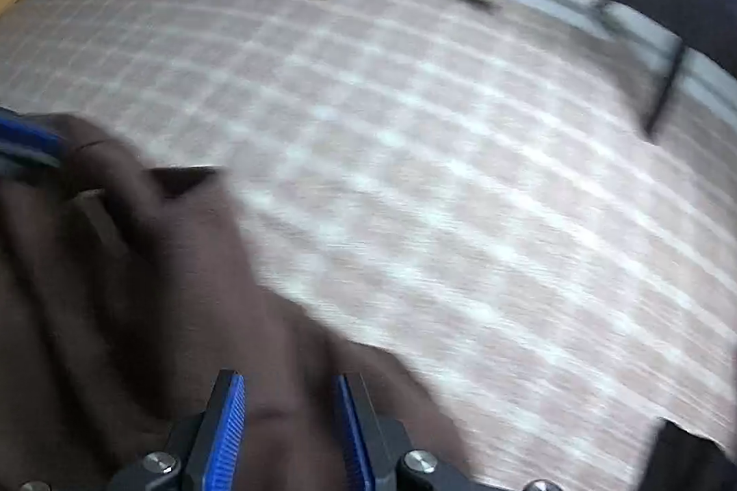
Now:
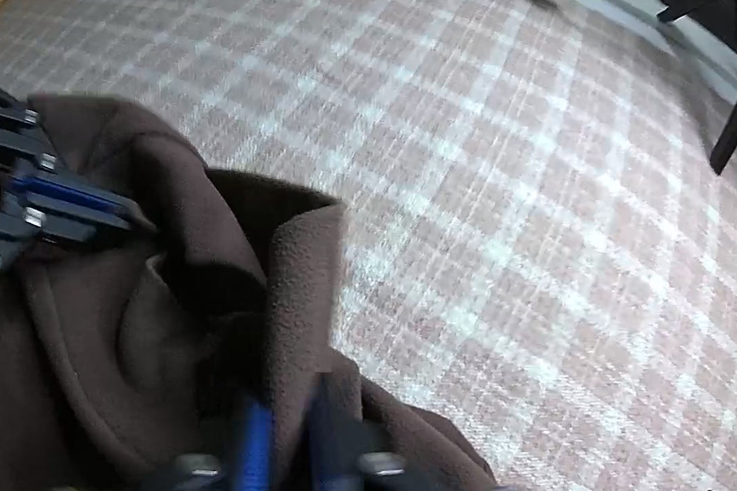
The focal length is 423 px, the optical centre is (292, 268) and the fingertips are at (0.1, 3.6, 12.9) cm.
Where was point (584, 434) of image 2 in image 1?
[528, 366]
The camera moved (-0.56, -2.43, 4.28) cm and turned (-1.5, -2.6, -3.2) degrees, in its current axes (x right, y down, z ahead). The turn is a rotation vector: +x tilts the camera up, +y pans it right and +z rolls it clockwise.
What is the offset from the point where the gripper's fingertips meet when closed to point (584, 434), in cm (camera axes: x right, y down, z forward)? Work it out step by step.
In image 1: (528, 366)
Lens distortion: too large to triangulate
Depth by eye ≈ 15.9 cm
Right of the camera ≈ 14.4 cm
Down from the camera ≈ 8.2 cm
From the fingertips = (right, down, depth) - fingertips = (14.4, 8.2, 15.9) - (0.1, 3.6, 12.9) = (14.3, 4.6, 3.0) cm
If I closed now, would that point be between the fingertips? no
